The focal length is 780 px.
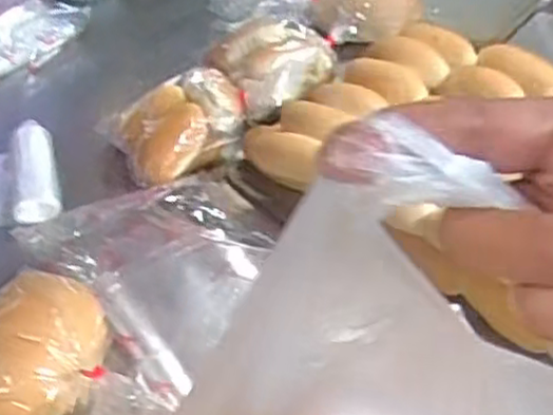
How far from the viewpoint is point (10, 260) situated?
630 millimetres

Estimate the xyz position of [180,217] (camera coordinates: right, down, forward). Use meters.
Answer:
(-0.078, 0.008, 0.635)

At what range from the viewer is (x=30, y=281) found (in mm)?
546

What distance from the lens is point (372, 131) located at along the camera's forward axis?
202 millimetres

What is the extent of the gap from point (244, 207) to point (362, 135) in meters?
0.508

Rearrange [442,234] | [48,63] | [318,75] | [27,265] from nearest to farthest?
[442,234] → [27,265] → [318,75] → [48,63]

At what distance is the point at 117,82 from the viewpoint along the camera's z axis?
2.873 ft

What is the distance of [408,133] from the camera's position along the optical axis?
0.204 metres

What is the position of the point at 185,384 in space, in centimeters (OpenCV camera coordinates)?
(-6.6, 12.9, 56.0)

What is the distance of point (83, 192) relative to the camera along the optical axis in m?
0.724

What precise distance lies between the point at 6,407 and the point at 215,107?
322 mm

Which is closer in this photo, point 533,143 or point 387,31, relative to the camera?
point 533,143

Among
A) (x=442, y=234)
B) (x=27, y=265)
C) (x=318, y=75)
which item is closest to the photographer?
(x=442, y=234)

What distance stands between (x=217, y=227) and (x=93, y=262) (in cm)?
10.9

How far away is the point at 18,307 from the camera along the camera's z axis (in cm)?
52.3

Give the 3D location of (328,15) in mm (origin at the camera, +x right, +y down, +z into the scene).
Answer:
(57, -212, 876)

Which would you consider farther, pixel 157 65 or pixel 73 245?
pixel 157 65

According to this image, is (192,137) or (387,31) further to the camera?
(387,31)

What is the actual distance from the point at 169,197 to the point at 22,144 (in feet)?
0.584

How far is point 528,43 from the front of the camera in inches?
39.77

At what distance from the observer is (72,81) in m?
0.877

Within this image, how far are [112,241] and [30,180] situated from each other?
0.104 meters

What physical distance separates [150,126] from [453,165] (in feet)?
1.724
